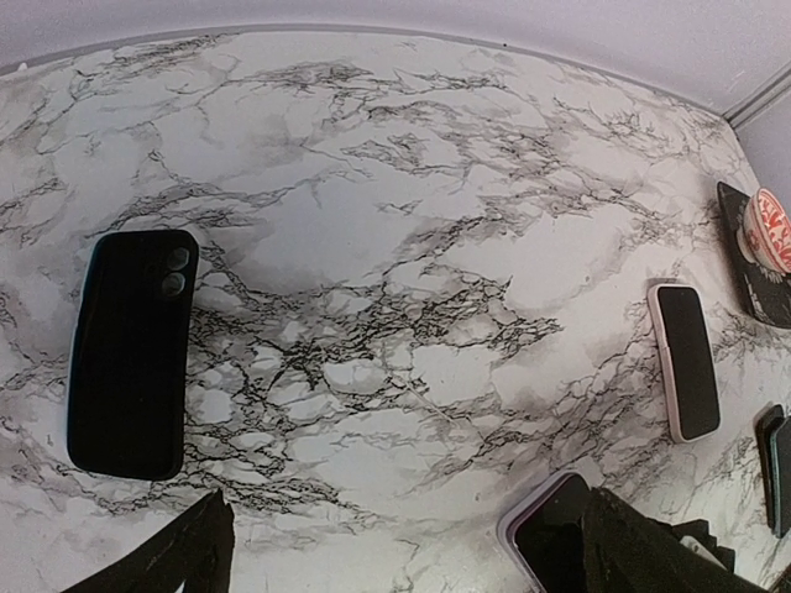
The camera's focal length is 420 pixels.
Q: Look at the black phone seen at (125, 431): is the magenta phone seen at (539, 531) to its left or its right in the photo?
A: right
Q: Hey, if I want the gripper to line up with the magenta phone seen at (539, 531), should it head down or up in the picture?
A: down
Q: Is the gripper's fingertip position short of the magenta phone seen at (539, 531) after moving 6 centimetres forward? Yes or no?
A: yes
Q: To drag the magenta phone seen at (539, 531) across to the black phone seen at (125, 431), does it go up or down in the image?
A: up
Q: Moving forward 5 centimetres, would the gripper's fingertips go farther than the black phone seen at (125, 431)? Yes or no?
A: no
